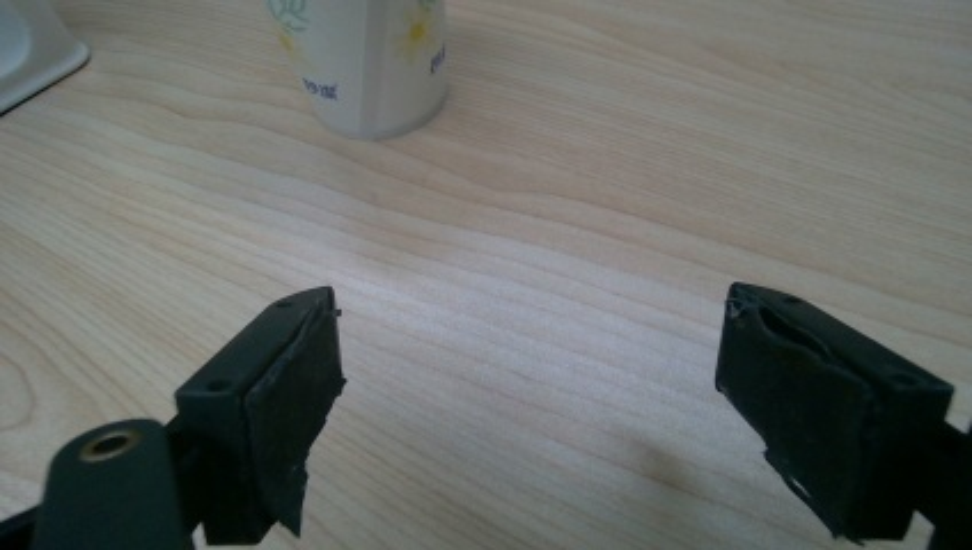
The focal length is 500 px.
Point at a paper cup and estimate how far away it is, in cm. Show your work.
Position in the image: (363, 44)
Edges: (294, 69), (445, 69)
Apparent span = 445 − 294 = 151 px
True span ≈ 5.2 cm
Depth = focal length × true span ÷ apparent span = 500 × 5.2 ÷ 151 = 17.2 cm
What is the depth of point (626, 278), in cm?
14.7
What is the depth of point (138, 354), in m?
0.14
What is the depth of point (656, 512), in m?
0.11
